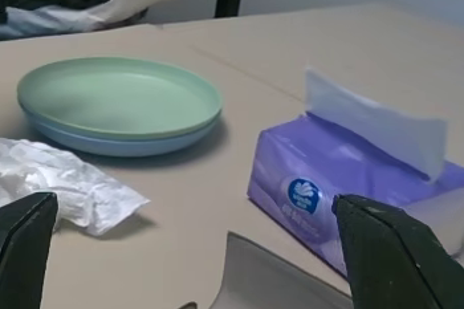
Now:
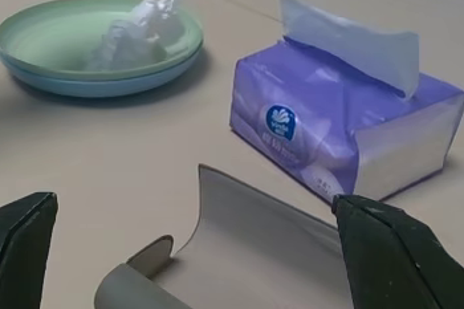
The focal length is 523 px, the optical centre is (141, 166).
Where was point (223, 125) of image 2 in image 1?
[240, 194]
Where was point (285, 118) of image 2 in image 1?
[309, 192]
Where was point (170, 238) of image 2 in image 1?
[194, 305]
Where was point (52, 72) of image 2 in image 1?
[75, 128]
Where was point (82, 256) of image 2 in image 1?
out of view
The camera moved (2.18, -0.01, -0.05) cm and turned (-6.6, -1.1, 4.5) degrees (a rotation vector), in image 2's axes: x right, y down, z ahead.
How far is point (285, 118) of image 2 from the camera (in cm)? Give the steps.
Same point in image 1: (309, 192)
Lens distortion: small
With the camera's turn undone = (309, 192) rotated by (6.6, 1.1, -4.5) degrees = (320, 118)
Disparity in x = 320 - 285 = 35 px
Pixels from centre = 320 - 141 = 179 px
Depth = (focal length * move right - pixels from centre * move ahead) / disparity = (523 * 2.18 - 179 * (-0.05)) / 35 = (1140.14 - (-8.95)) / 35 = 1149.09 / 35 = 32.8 cm
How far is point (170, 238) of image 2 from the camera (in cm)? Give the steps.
Same point in image 1: (194, 305)
Lens distortion: small
With the camera's turn undone = (194, 305) rotated by (6.6, 1.1, -4.5) degrees = (211, 238)
Disparity in x = 211 - 170 = 41 px
Pixels from centre = 211 - 141 = 70 px
Depth = (focal length * move right - pixels from centre * move ahead) / disparity = (523 * 2.18 - 70 * (-0.05)) / 41 = (1140.14 - (-3.5)) / 41 = 1143.64 / 41 = 27.9 cm
